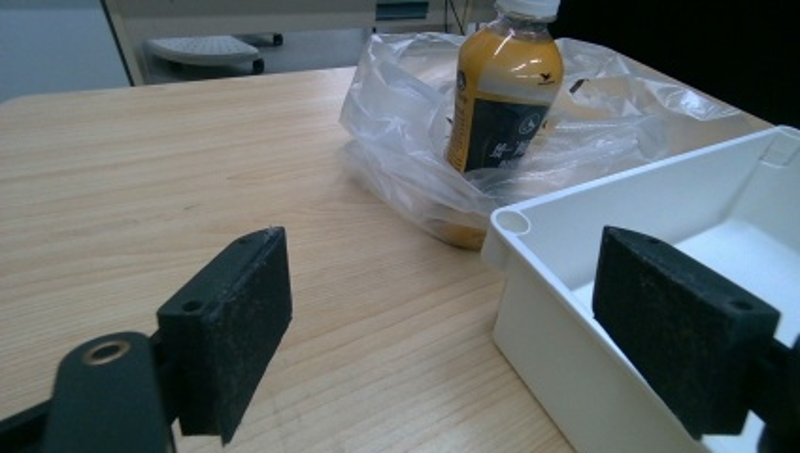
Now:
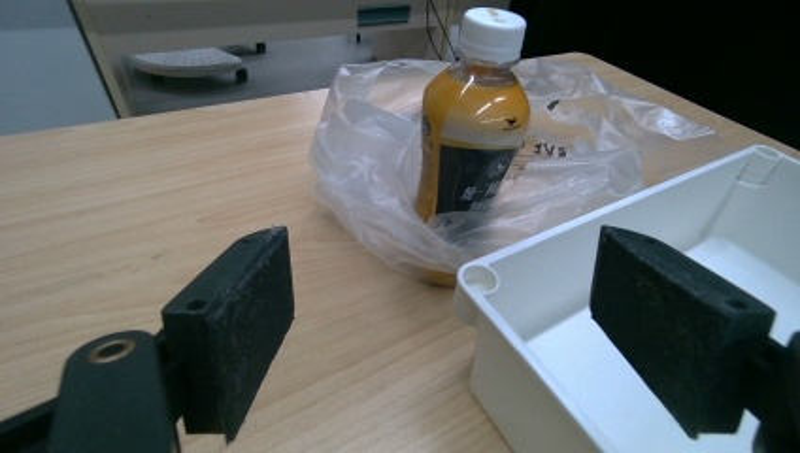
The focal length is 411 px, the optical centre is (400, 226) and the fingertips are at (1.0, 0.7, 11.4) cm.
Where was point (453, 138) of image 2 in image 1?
[488, 92]
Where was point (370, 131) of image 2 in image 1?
[404, 90]
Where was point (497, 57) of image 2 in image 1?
[536, 11]
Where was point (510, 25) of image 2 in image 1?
out of view
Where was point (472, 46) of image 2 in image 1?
[512, 0]
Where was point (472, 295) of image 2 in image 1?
[505, 235]
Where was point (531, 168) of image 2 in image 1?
[560, 130]
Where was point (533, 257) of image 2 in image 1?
[563, 210]
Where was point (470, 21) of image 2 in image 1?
out of view
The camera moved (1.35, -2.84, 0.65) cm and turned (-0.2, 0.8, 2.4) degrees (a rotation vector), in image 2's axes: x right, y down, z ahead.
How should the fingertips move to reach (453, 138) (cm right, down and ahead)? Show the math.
Match in image 1: (488, 92)
Lens distortion: small
Corrected for the turn = (488, 92) rotated by (0.2, -0.8, -2.4) degrees = (476, 87)
Shift in y = 87 − 138 = -51 px
Pixels from centre = 87 − 226 = -139 px
Depth = (focal length × move down − pixels from centre × move ahead) ÷ shift = (411 × (-2.84) − (-139) × 0.65) ÷ (-51) = (-1167.24 − (-90.35)) ÷ (-51) = -1076.89 ÷ (-51) = 21.1 cm
Right of the camera = (x − centre x) × depth ÷ focal length = (453 − 400) × 21.1 ÷ 411 = 2.7 cm
Down from the camera = (y − centre y) × depth ÷ focal length = (138 − 226) × 21.1 ÷ 411 = -4.5 cm
From the fingertips = (right, down, depth) − fingertips = (2.7, -4.5, 21.1) − (1.0, 0.7, 11.4) = (1.7, -5.2, 9.7) cm
Between the fingers? no
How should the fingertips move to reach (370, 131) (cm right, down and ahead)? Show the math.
Match in image 1: (404, 90)
Lens distortion: small
Corrected for the turn = (404, 90) rotated by (0.2, -0.8, -2.4) degrees = (393, 88)
Shift in y = 88 − 131 = -43 px
Pixels from centre = 88 − 226 = -138 px
Depth = (focal length × move down − pixels from centre × move ahead) ÷ shift = (411 × (-2.84) − (-138) × 0.65) ÷ (-43) = (-1167.24 − (-89.7)) ÷ (-43) = -1077.54 ÷ (-43) = 25.1 cm
Right of the camera = (x − centre x) × depth ÷ focal length = (370 − 400) × 25.1 ÷ 411 = -1.8 cm
Down from the camera = (y − centre y) × depth ÷ focal length = (131 − 226) × 25.1 ÷ 411 = -5.8 cm
From the fingertips = (right, down, depth) − fingertips = (-1.8, -5.8, 25.1) − (1.0, 0.7, 11.4) = (-2.8, -6.5, 13.7) cm
Between the fingers? no
